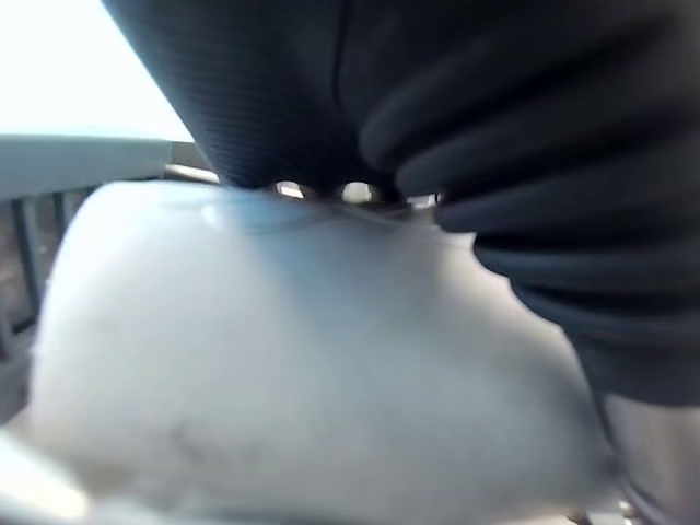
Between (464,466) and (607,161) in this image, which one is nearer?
(607,161)

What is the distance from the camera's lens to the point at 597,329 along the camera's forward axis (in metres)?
0.08

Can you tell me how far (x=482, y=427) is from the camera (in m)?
0.09

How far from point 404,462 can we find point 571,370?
0.06 m

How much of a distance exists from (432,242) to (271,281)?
5.3 centimetres

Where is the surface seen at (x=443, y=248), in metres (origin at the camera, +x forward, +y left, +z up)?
(0.109, -0.028, 0.007)

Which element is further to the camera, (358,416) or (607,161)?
(358,416)

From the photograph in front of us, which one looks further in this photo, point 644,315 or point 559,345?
point 559,345

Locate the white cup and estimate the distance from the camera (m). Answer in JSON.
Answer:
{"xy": [306, 373], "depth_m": 0.090}

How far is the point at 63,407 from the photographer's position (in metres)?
0.09

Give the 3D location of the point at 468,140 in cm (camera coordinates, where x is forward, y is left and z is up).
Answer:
(6.9, -2.3, 2.7)

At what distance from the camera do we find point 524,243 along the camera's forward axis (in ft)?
0.25

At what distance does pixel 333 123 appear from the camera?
0.276 ft

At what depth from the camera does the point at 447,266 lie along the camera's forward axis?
0.351 feet

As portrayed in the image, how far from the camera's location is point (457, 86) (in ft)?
0.20

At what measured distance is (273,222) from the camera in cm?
10.9

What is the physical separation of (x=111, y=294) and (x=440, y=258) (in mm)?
100
